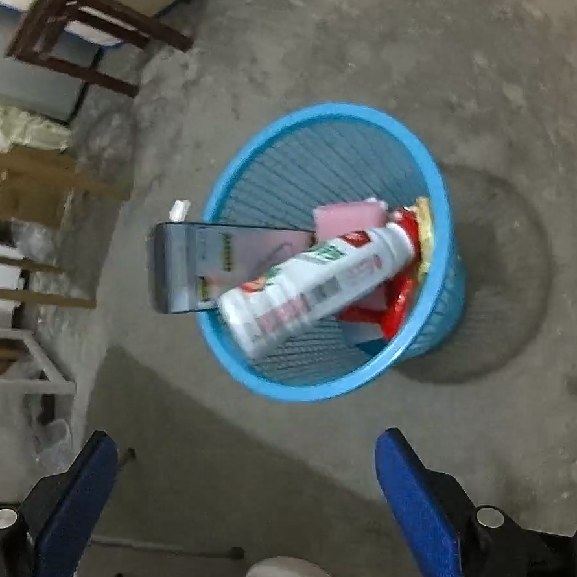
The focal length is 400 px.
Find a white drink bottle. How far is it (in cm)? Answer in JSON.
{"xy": [309, 288], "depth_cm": 33.0}
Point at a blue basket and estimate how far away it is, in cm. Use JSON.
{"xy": [327, 153], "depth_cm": 35.7}
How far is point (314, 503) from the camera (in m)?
0.52
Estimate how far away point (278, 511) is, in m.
0.57
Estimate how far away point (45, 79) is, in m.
1.25
